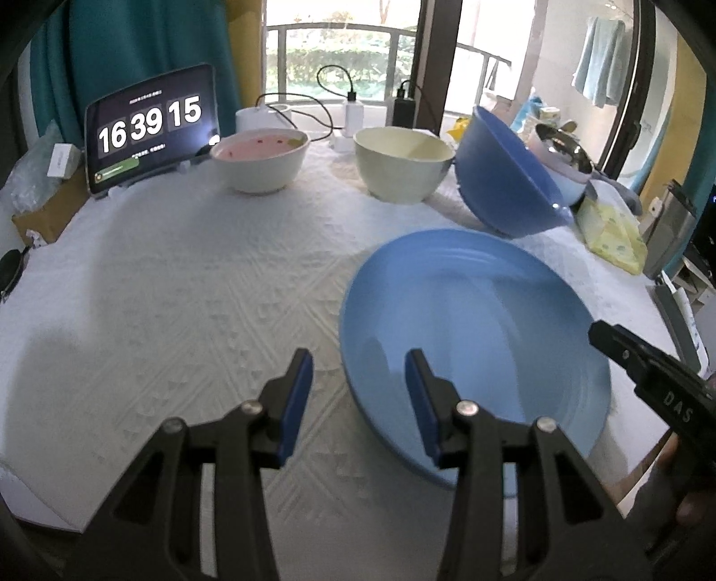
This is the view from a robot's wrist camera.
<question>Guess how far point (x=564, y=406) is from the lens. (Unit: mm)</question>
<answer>132 millimeters</answer>
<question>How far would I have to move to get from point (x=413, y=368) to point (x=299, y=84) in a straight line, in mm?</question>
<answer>2094 millimeters</answer>
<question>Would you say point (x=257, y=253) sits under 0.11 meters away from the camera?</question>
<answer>no</answer>
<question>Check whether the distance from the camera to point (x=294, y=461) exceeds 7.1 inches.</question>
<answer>no</answer>
